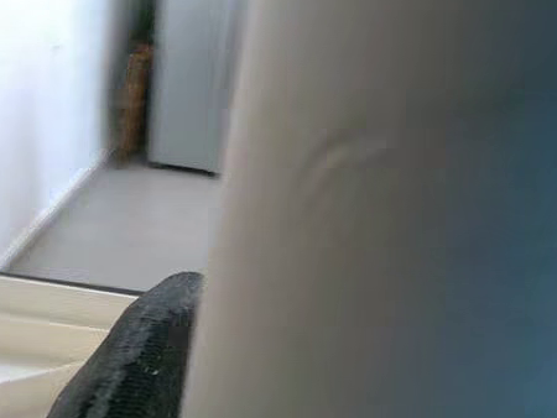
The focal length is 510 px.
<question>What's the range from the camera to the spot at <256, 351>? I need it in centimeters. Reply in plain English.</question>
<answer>The camera is separated from the spot at <256, 351> by 6 centimeters.</answer>
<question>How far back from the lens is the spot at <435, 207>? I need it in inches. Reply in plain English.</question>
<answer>In camera coordinates, the spot at <435, 207> has a depth of 2 inches.</answer>
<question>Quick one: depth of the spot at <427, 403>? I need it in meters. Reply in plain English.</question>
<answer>The range from the camera to the spot at <427, 403> is 0.06 meters.</answer>
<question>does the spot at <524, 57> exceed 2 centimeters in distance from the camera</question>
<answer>Yes</answer>
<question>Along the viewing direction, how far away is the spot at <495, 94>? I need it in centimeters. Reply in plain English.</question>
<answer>The range from the camera to the spot at <495, 94> is 5 centimeters.</answer>
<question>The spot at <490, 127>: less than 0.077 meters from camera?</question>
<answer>Yes</answer>
